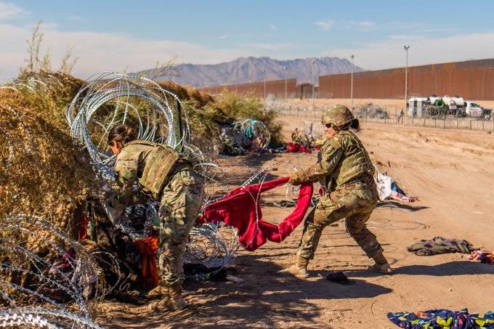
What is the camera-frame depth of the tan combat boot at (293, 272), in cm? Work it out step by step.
Opposite edges: (279, 270), (309, 275)
True size across the view ≈ 32.5 cm
Size in the image = √((309 − 279)² + (275 − 270)²) = 30 px
Focal length ≈ 570 px
Depth = focal length × true size ÷ size in the image = 570 × 32.5 ÷ 30 = 617.5 cm
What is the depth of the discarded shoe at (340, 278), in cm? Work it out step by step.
Opposite edges: (325, 276), (352, 282)
True size across the view ≈ 29.5 cm
Size in the image = √((352 − 325)² + (282 − 276)²) = 28 px
Depth = focal length × true size ÷ size in the image = 570 × 29.5 ÷ 28 = 600.5 cm
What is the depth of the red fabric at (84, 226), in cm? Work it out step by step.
Opposite edges: (83, 212), (83, 239)
True size across the view ≈ 26.5 cm
Size in the image = 239 − 212 = 27 px
Depth = focal length × true size ÷ size in the image = 570 × 26.5 ÷ 27 = 559.4 cm
